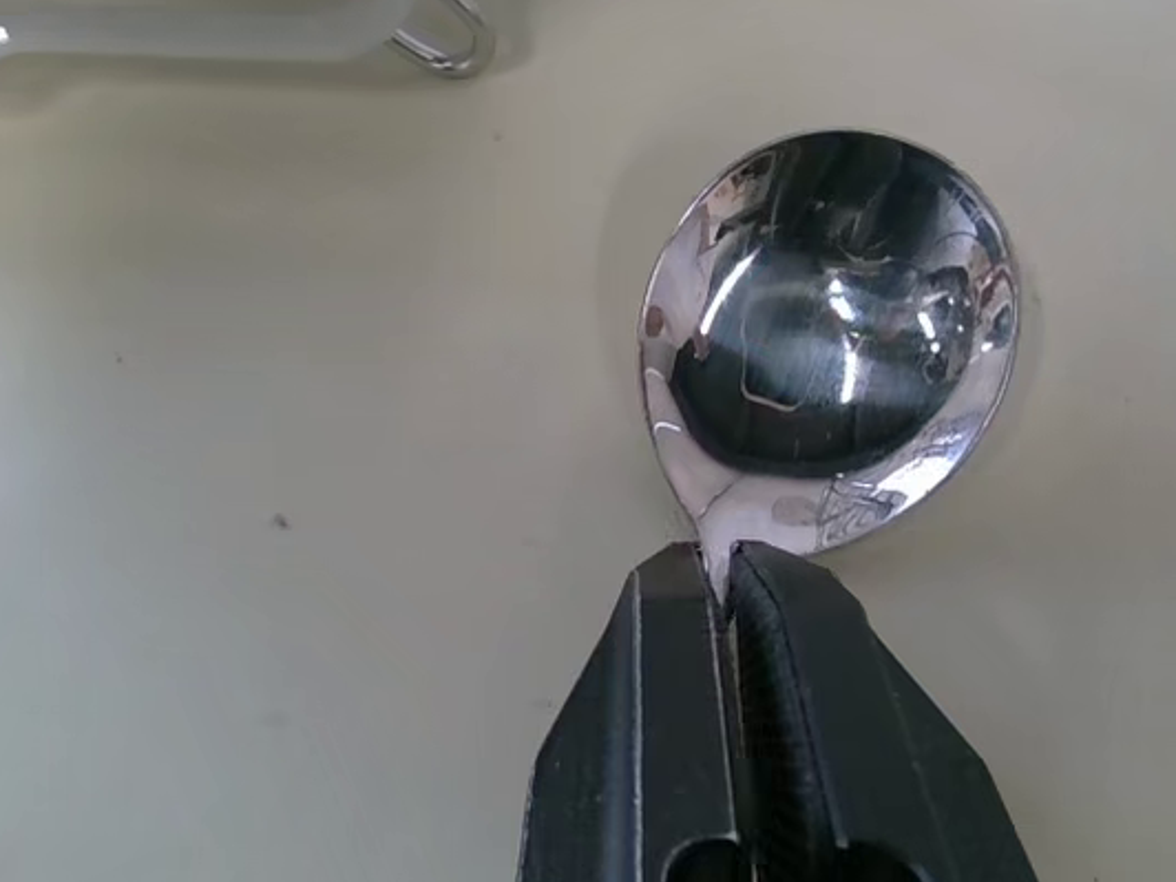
The metal spoon is roughly 4.5 centimetres across.
In camera coordinates, the metal spoon has a depth of 10.2 centimetres.
